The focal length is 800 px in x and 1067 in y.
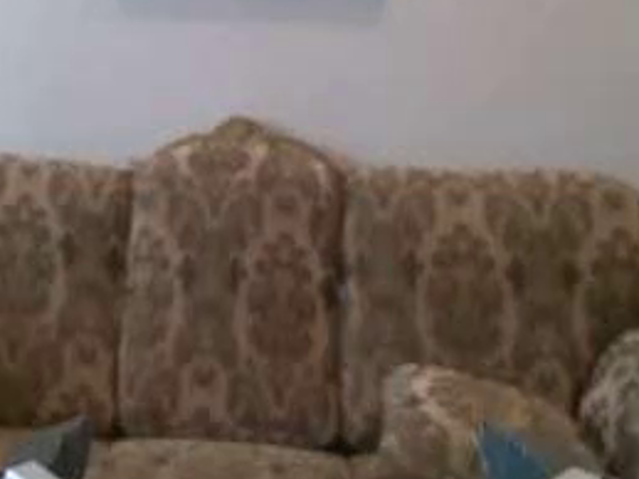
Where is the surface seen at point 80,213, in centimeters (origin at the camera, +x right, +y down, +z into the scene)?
(-60.3, -4.9, 196.5)

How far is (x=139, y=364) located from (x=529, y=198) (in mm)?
983

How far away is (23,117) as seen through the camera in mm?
2235

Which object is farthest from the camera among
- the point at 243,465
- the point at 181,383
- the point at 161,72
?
the point at 161,72

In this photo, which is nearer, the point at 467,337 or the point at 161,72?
the point at 467,337

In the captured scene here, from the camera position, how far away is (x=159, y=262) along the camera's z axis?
6.407 ft

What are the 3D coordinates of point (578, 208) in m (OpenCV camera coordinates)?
(0.609, -0.058, 1.981)

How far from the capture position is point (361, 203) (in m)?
1.996

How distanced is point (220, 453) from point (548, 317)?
79.9 centimetres

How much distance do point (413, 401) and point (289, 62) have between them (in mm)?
897

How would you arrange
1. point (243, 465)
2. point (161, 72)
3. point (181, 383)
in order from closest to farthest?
1. point (243, 465)
2. point (181, 383)
3. point (161, 72)

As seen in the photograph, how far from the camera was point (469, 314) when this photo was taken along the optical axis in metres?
1.931

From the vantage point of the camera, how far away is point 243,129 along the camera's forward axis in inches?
84.88

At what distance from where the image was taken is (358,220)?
198.6cm

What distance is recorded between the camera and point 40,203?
6.425ft

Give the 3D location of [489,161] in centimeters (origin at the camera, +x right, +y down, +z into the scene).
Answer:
(46.0, -16.3, 226.2)

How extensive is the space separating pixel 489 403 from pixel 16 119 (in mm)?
1437

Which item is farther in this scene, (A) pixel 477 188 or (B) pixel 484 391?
(A) pixel 477 188

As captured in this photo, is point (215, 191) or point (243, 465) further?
point (215, 191)

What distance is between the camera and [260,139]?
84.06 inches

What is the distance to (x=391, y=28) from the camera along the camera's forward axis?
2253mm

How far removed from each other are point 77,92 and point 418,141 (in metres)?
0.970

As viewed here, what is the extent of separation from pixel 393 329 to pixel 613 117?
2.681 ft
